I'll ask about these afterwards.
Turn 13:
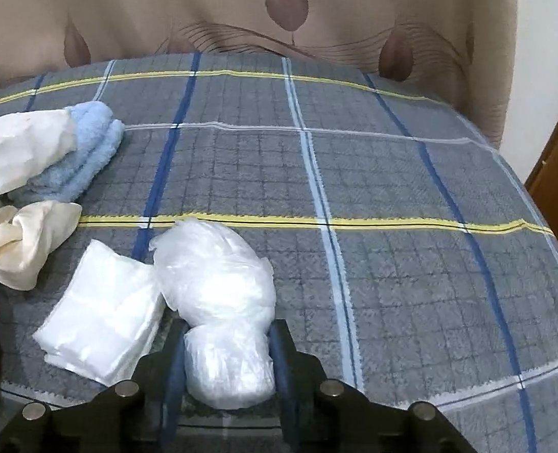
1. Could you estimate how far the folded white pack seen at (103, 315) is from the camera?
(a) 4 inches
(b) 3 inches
a
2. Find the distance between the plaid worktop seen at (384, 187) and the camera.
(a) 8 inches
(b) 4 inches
a
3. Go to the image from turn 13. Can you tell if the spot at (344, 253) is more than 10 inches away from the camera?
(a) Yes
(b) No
b
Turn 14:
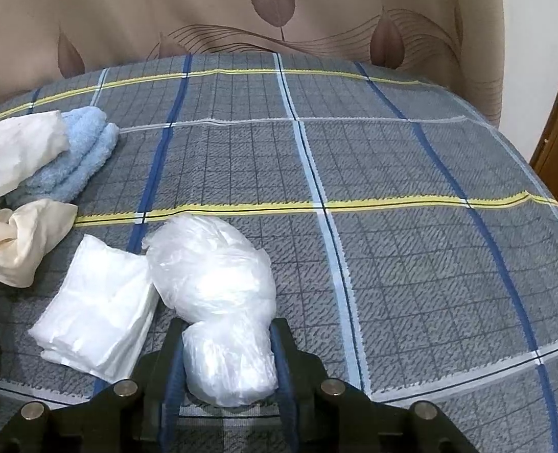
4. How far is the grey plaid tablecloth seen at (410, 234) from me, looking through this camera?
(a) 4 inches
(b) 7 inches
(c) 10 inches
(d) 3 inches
b
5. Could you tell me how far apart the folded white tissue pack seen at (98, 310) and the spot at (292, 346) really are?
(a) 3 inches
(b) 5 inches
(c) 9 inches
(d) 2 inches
a
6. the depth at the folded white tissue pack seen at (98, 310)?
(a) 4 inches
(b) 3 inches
a
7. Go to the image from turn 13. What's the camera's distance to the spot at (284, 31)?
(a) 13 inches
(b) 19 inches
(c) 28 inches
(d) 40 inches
a
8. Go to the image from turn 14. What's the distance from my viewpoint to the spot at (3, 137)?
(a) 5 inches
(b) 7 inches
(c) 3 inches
a
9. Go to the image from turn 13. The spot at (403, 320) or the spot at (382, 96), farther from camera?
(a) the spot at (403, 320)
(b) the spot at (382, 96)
b
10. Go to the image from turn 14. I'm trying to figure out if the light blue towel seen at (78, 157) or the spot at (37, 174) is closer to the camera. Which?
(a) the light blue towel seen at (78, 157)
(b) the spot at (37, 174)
b
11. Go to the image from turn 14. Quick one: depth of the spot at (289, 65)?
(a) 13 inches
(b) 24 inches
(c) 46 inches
a
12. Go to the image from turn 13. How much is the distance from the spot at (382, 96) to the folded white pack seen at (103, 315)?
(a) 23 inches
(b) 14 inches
b
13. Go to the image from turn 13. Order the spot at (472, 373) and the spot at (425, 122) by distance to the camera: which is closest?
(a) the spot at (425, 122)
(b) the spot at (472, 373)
b
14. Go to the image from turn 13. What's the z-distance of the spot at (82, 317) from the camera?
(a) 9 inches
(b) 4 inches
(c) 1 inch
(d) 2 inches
b
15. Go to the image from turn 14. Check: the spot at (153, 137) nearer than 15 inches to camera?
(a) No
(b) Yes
b
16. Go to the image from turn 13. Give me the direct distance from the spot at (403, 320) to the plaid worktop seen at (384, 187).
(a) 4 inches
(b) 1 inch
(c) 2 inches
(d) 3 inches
a
